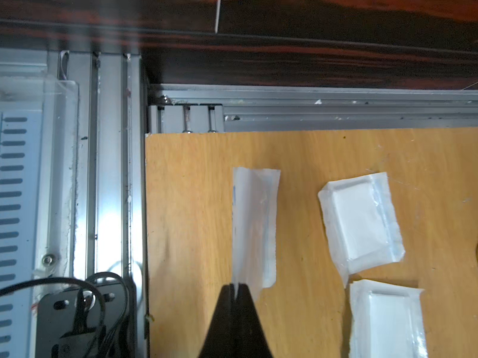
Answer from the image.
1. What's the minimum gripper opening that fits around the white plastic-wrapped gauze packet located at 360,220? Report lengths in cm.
About 8.7 cm.
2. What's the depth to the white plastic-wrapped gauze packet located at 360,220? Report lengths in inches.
9.3 in or so.
